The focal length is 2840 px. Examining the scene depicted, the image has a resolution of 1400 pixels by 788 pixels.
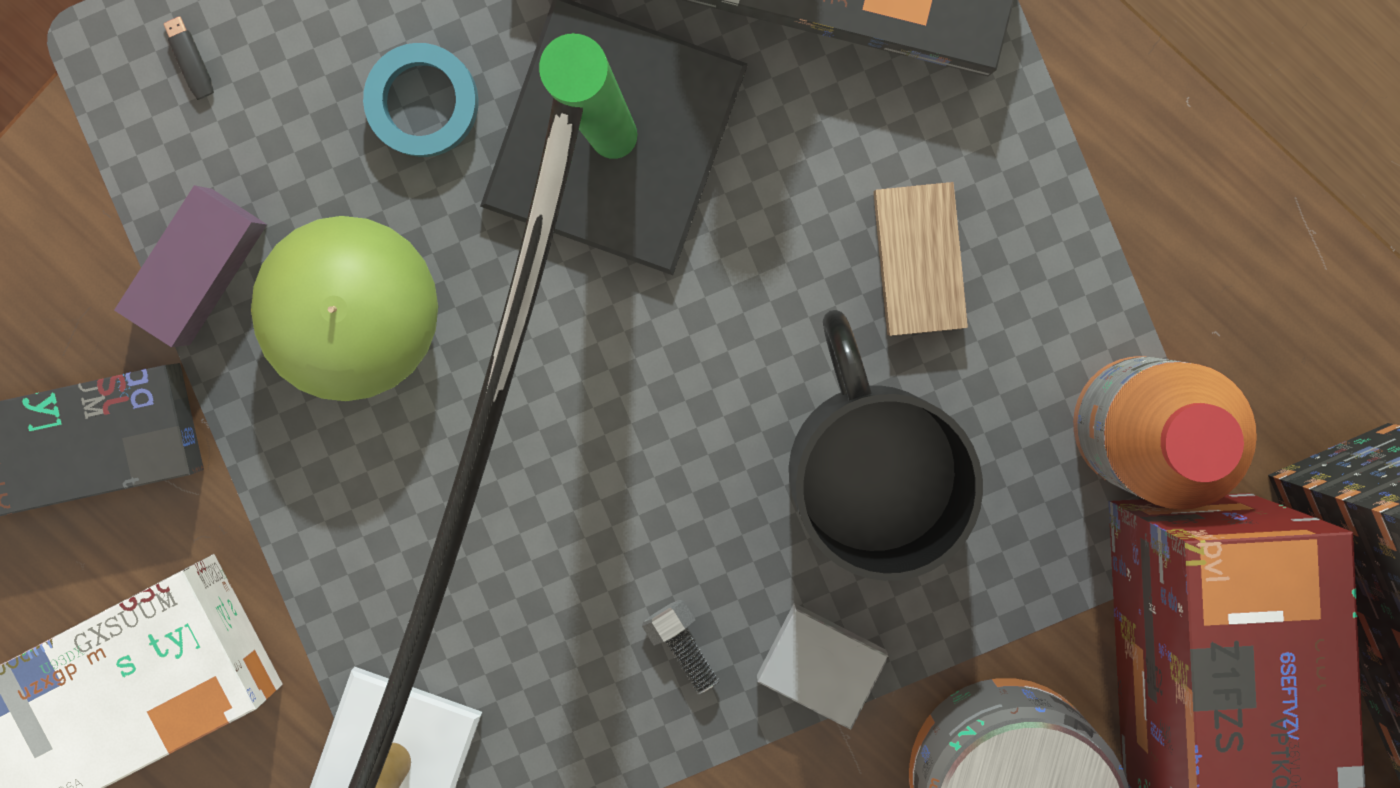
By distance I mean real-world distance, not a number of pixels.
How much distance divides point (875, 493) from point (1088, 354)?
0.112 m

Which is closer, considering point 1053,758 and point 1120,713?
point 1053,758

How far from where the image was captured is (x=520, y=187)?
4.057 ft

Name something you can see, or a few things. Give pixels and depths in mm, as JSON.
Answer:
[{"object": "block", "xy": [822, 666], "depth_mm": 1235}]

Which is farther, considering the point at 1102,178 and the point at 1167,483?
the point at 1102,178

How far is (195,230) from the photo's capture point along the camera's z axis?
47.57 inches

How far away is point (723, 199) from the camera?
125.1 centimetres

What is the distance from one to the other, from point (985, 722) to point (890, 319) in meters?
0.184

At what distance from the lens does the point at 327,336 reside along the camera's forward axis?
1182mm

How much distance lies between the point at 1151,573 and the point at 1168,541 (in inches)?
1.98

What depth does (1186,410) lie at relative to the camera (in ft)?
3.580

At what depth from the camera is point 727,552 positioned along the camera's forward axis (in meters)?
1.257

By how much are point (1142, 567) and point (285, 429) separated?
380 millimetres

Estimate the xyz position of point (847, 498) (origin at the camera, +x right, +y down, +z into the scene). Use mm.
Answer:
(65, 46, 1252)

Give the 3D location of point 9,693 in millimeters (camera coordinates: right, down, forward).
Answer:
(-287, 125, 1184)

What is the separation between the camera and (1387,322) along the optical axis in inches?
49.34

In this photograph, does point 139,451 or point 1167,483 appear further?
point 139,451

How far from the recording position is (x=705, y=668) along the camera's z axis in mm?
1247
